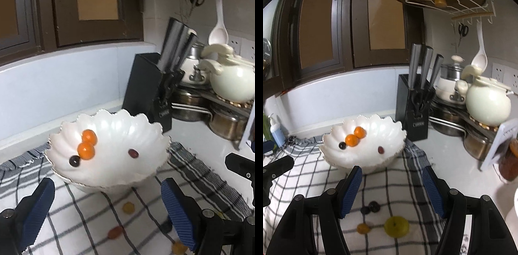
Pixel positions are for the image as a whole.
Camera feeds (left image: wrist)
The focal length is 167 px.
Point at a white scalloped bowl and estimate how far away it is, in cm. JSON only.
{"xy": [137, 125], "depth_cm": 46.1}
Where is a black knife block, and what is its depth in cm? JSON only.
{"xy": [150, 92], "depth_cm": 41.5}
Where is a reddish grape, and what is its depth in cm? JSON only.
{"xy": [133, 153], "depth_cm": 40.1}
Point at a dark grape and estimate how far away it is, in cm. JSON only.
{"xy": [74, 161], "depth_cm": 38.1}
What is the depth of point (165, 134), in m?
0.493
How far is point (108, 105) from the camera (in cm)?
56.7
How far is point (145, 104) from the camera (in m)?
0.450
